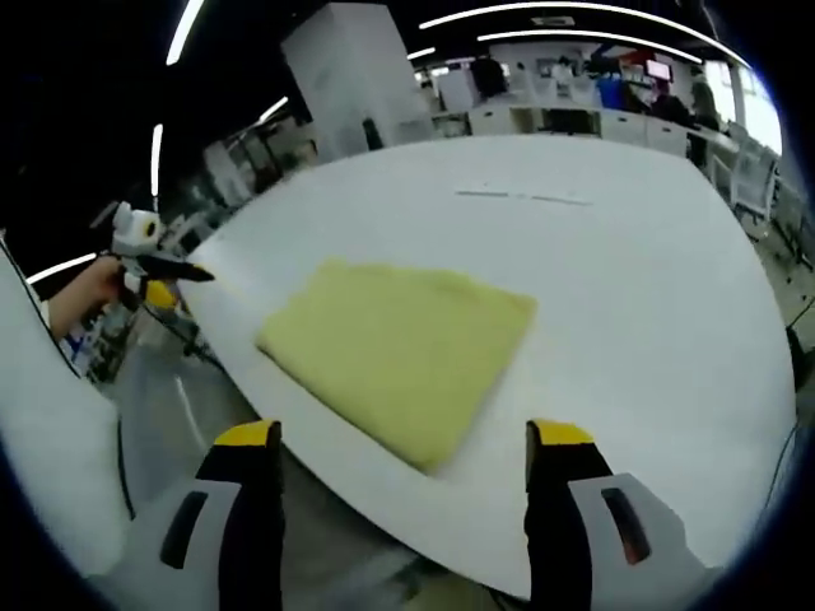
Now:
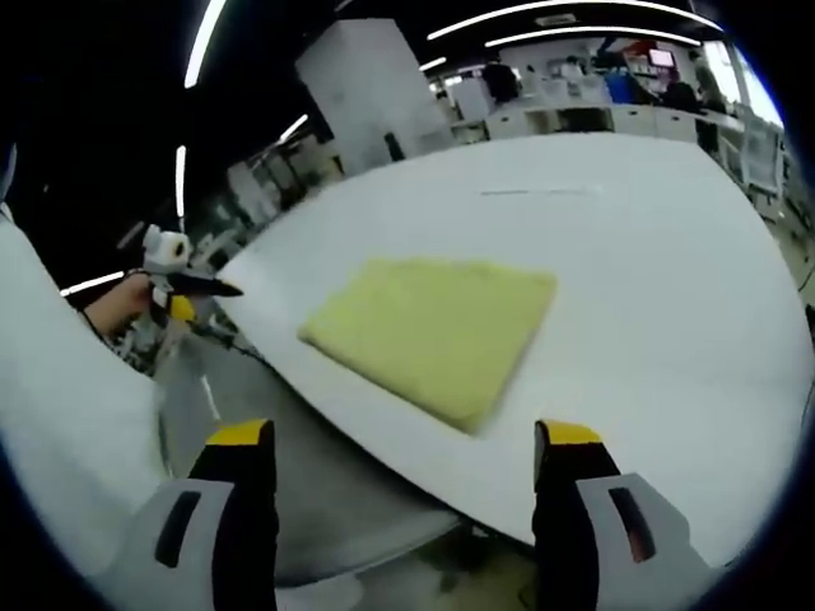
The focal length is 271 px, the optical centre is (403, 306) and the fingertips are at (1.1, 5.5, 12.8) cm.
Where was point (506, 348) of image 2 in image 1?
[475, 381]
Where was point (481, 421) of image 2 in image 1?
[444, 463]
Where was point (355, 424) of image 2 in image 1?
[310, 451]
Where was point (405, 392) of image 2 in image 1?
[362, 422]
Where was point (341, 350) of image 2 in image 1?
[297, 364]
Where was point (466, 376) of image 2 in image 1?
[429, 411]
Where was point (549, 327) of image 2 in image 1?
[524, 358]
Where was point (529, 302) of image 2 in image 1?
[503, 327]
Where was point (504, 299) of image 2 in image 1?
[476, 322]
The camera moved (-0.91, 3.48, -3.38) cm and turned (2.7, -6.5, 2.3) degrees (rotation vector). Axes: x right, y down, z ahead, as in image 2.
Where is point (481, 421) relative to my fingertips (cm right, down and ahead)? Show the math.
In image 1: (444, 463)
Lens distortion: too large to triangulate
Estimated depth: about 22.2 cm
Right of the camera: about 7.0 cm
Down from the camera: about 10.4 cm
From the fingertips = (right, down, depth) - fingertips = (7.0, 10.4, 22.2) - (1.1, 5.5, 12.8) = (5.9, 4.9, 9.4) cm
Between the fingers? no
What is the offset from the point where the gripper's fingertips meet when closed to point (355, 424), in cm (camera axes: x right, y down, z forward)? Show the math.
In image 1: (310, 451)
Lens distortion: too large to triangulate
Estimated depth: about 27.8 cm
Right of the camera: about -5.3 cm
Down from the camera: about 13.2 cm
From the fingertips = (right, down, depth) - fingertips = (-5.3, 13.2, 27.8) - (1.1, 5.5, 12.8) = (-6.4, 7.7, 15.0) cm
Between the fingers? no
